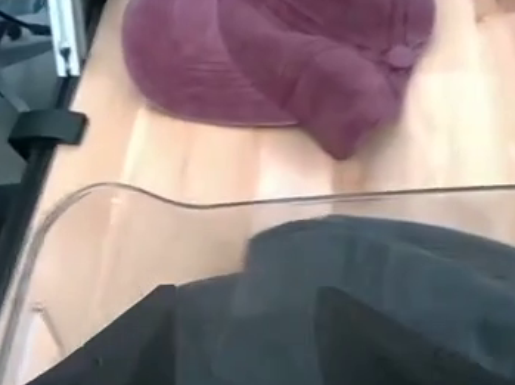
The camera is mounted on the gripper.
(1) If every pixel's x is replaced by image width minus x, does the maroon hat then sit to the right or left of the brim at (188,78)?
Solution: left
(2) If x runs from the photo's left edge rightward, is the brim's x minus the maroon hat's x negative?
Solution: yes
